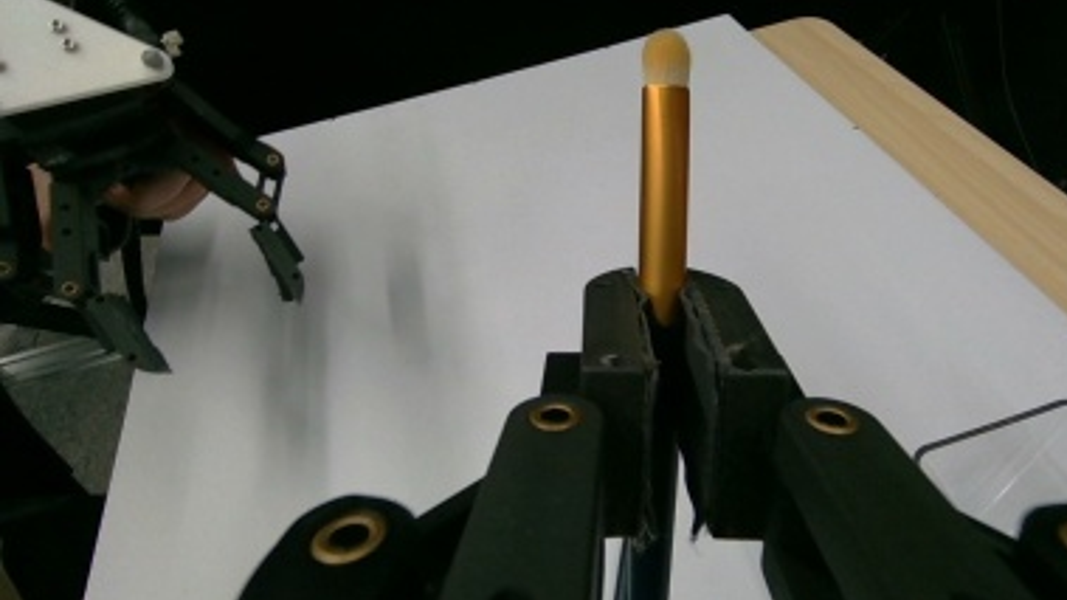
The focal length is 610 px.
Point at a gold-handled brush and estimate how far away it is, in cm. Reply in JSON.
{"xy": [665, 54], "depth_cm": 9.2}
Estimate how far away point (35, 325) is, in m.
1.121
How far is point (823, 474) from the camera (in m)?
0.060
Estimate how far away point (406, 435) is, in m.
0.318
